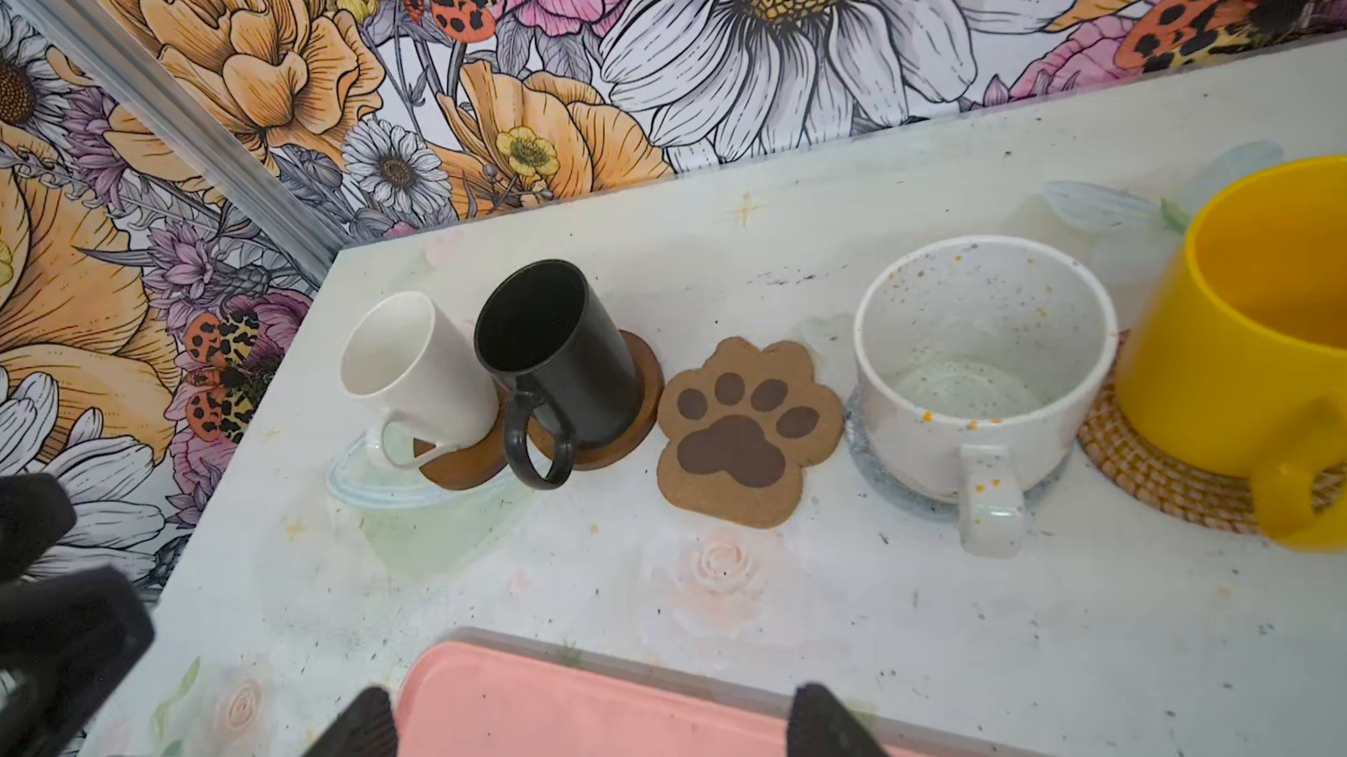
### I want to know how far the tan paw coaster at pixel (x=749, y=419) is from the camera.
The depth is 14.2 inches.

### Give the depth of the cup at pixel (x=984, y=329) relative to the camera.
11.3 inches from the camera.

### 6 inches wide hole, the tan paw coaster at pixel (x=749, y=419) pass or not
yep

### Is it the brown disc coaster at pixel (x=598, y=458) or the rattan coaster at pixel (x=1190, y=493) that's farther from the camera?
The more distant is the brown disc coaster.

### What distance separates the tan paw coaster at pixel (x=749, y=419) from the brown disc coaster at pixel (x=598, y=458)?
It's about 4.1 inches.

